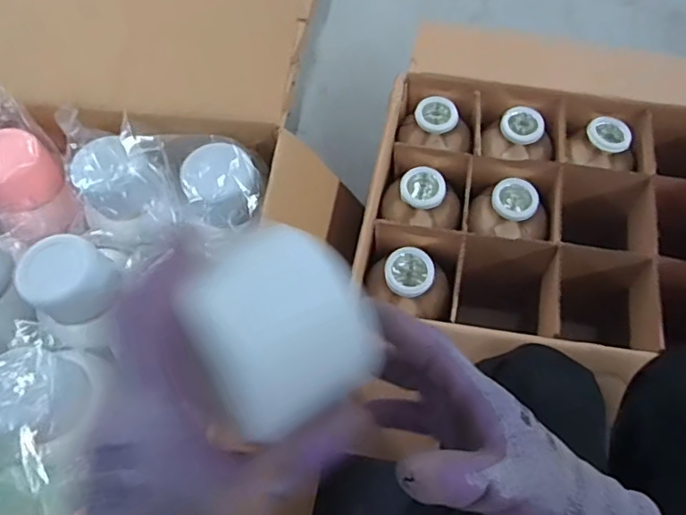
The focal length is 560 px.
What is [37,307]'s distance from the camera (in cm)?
62.6

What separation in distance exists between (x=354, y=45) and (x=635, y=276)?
0.729 m

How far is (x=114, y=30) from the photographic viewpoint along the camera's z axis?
2.243 feet

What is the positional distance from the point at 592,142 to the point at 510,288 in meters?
0.233

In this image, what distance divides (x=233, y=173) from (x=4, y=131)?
0.873ft

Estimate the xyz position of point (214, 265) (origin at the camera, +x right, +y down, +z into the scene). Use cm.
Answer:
(-4.9, 0.3, 22.7)

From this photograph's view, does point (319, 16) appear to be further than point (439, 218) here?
Yes

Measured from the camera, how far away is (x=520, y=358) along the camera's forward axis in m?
0.449

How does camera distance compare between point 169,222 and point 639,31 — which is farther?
point 639,31

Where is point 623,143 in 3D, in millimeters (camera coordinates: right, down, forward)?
(375, -153, 705)

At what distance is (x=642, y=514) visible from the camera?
282 mm

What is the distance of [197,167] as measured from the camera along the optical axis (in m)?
0.652

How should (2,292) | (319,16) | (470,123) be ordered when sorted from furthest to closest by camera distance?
(319,16), (470,123), (2,292)

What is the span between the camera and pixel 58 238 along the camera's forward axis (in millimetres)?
650

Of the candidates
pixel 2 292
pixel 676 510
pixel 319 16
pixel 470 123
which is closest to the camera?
pixel 676 510

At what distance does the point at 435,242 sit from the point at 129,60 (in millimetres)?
435

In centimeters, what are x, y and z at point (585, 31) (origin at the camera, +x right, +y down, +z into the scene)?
(54.7, -50.9, 118.2)

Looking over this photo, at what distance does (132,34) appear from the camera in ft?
2.299

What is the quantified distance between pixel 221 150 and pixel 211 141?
26 millimetres

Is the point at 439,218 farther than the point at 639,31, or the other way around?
the point at 639,31

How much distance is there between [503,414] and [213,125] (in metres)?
0.547

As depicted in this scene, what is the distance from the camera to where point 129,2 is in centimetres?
68.7

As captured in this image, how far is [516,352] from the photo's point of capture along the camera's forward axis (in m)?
0.454
